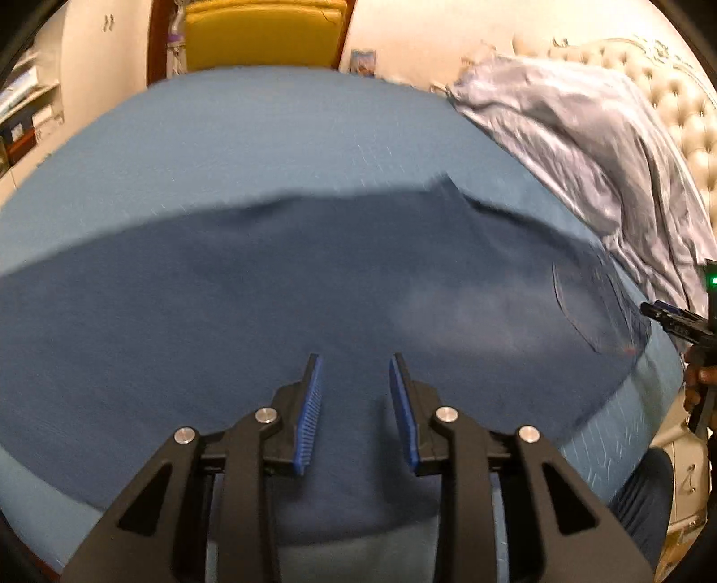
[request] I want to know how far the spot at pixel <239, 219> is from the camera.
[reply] ~236 mm.
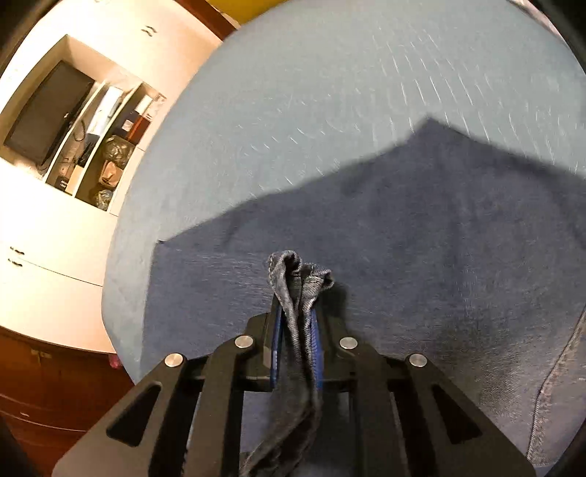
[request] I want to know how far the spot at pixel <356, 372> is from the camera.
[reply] ~66 mm.
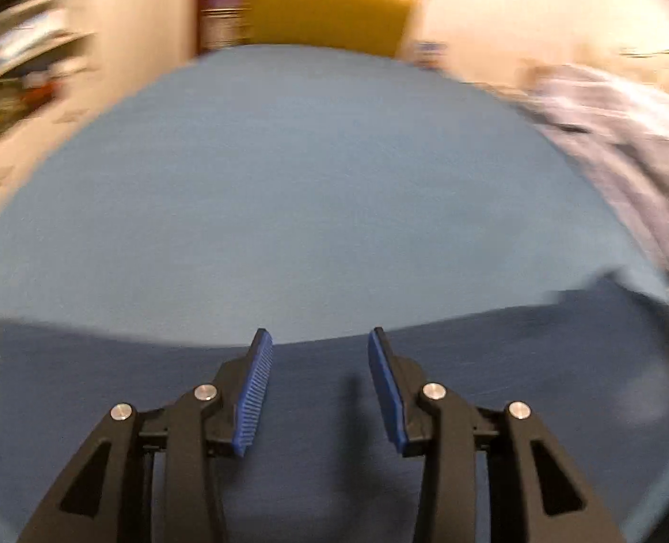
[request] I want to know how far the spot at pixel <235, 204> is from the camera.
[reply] ~260 mm.
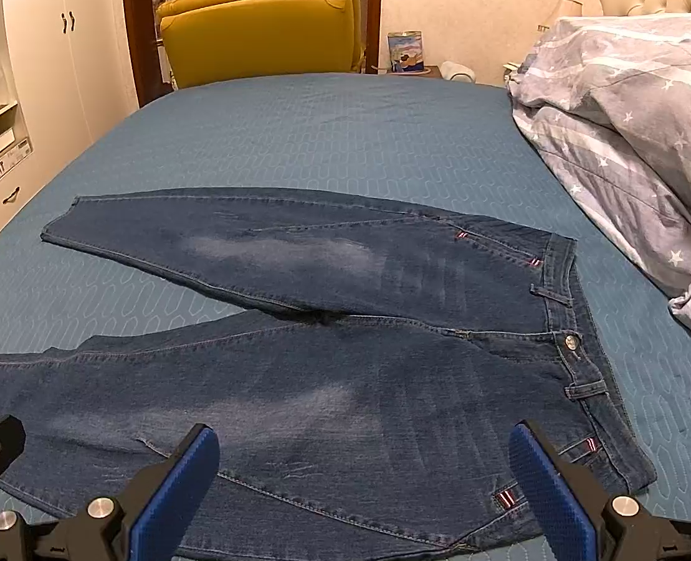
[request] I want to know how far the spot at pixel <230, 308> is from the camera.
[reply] ~454 mm.
